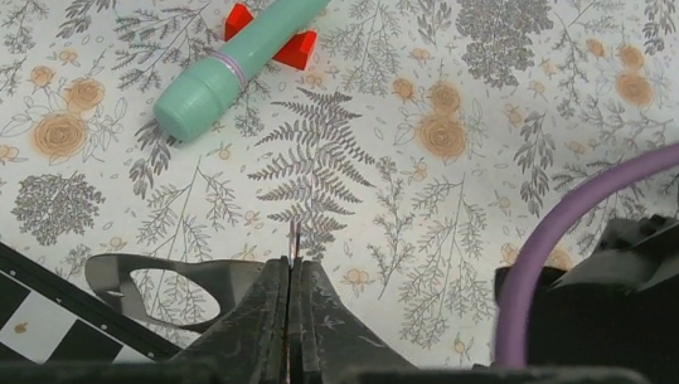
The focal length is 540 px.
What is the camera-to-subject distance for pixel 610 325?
0.151 meters

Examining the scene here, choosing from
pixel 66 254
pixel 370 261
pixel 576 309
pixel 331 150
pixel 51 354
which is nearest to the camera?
pixel 576 309

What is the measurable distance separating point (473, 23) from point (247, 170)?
0.280 m

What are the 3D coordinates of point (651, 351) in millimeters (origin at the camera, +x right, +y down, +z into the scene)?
(82, 42, 146)

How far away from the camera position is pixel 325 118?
464 millimetres

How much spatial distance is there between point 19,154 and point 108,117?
71 mm

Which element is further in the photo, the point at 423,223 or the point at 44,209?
the point at 423,223

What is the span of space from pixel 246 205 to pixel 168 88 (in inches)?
4.18

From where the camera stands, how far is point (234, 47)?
427 mm

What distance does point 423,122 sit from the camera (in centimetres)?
48.3

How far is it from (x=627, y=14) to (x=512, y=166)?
0.257 metres

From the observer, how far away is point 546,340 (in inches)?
6.37

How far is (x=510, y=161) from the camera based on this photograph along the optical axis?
0.486 m

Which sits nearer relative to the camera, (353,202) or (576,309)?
(576,309)

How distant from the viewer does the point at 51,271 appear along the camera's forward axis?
36.3 centimetres

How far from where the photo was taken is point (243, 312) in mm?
100

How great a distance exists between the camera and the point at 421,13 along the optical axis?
1.765ft

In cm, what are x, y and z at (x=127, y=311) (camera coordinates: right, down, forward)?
(-14.6, 8.2, 36.1)

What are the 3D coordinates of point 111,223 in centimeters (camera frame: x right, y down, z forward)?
(-16.8, 2.3, 38.7)

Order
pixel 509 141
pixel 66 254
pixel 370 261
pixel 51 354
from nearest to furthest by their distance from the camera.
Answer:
pixel 51 354 < pixel 66 254 < pixel 370 261 < pixel 509 141

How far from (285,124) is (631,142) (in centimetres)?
32.7

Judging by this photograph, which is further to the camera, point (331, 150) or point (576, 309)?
point (331, 150)

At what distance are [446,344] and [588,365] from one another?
0.839ft
